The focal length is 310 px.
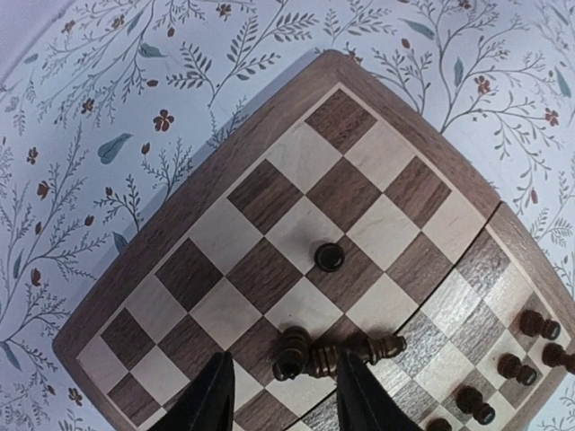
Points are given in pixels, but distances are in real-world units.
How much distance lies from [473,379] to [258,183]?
175 millimetres

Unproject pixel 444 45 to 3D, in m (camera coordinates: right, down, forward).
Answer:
(0.126, -0.131, 0.195)

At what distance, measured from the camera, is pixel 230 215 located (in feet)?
0.539

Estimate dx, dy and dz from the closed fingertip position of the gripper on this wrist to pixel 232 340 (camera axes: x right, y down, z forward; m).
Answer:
(-0.029, 0.019, 0.062)

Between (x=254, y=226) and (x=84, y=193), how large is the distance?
0.468ft

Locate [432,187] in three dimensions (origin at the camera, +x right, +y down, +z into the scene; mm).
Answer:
(83, -13, 158)

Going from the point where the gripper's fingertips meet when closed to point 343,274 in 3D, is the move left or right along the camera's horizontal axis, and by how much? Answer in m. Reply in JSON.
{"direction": "right", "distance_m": 0.030}

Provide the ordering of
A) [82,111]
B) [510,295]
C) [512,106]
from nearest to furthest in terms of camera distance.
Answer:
[510,295] < [512,106] < [82,111]

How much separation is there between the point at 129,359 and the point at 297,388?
0.103m

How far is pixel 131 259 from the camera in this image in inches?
6.51

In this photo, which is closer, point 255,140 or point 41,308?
point 255,140

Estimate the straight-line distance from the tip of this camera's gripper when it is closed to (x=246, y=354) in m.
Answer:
0.069

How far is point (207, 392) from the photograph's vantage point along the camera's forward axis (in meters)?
0.067

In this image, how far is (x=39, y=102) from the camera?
0.216m

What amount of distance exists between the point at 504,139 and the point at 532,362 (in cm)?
15.9

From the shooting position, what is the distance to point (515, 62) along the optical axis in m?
0.190

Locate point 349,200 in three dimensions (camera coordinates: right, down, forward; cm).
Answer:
(3.4, -0.6, 16.1)

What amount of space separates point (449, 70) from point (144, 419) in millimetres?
326

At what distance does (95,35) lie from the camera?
0.721ft

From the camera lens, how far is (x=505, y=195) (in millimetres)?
179

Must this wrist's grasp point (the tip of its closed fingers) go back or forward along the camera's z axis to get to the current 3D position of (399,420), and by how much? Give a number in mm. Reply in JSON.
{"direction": "back", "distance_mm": 39}

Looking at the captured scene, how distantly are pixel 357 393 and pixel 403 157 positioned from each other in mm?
130

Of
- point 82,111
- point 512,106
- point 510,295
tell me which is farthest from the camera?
point 82,111

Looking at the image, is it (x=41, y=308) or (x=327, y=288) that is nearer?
(x=327, y=288)

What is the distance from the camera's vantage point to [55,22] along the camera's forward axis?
0.231 metres

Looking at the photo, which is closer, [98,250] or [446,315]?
[446,315]

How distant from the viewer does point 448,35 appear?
0.196m
